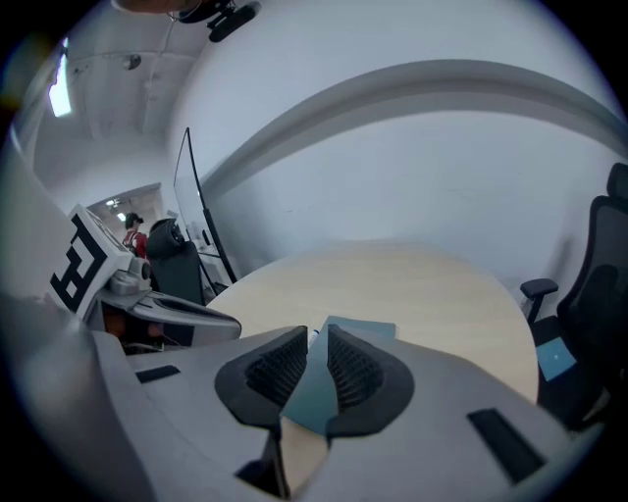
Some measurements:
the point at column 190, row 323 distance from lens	94 mm.
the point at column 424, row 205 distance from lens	635 mm.
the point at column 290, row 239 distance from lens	1163 mm.
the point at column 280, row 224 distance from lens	1161 mm.
